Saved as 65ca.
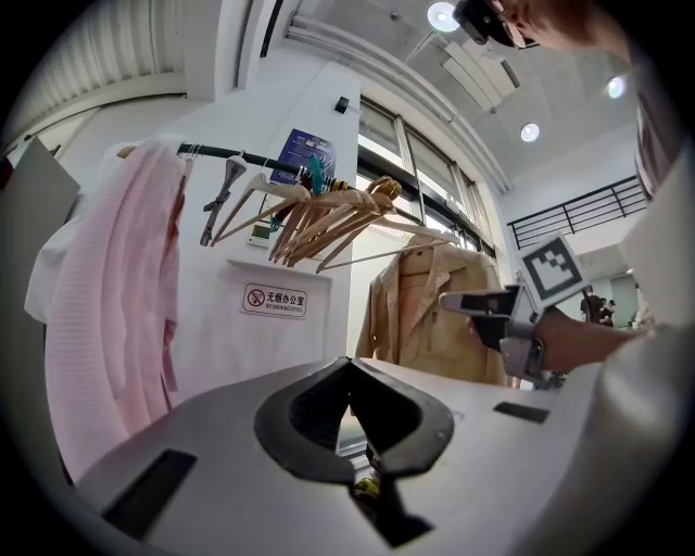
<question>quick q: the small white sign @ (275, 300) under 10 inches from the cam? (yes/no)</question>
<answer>No.</answer>
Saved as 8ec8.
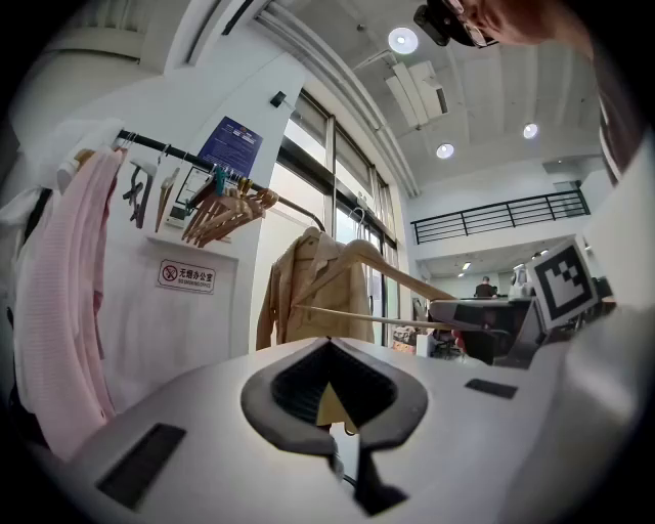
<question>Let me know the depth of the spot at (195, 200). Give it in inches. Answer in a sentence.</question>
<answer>The spot at (195, 200) has a depth from the camera of 15.8 inches.</answer>
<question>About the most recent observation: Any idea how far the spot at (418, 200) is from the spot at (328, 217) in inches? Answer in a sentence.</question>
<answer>The straight-line distance between the spot at (418, 200) and the spot at (328, 217) is 148.0 inches.</answer>
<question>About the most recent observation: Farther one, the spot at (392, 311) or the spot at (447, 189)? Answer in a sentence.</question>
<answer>For the spot at (392, 311) versus the spot at (447, 189), the deeper object is the spot at (447, 189).</answer>
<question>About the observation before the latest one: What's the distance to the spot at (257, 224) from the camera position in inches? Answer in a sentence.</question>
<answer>From where the picture was taken, the spot at (257, 224) is about 23.5 inches away.</answer>
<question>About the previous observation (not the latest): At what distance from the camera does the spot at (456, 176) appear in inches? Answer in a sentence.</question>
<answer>The spot at (456, 176) appears at a camera distance of 104.5 inches.</answer>
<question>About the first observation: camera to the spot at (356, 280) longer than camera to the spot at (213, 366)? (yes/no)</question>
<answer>Yes.</answer>
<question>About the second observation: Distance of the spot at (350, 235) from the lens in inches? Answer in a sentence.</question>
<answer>From where the picture was taken, the spot at (350, 235) is about 86.7 inches away.</answer>
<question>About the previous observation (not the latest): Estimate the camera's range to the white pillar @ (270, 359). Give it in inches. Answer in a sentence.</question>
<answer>The z-distance from the camera to the white pillar @ (270, 359) is 22.3 inches.</answer>
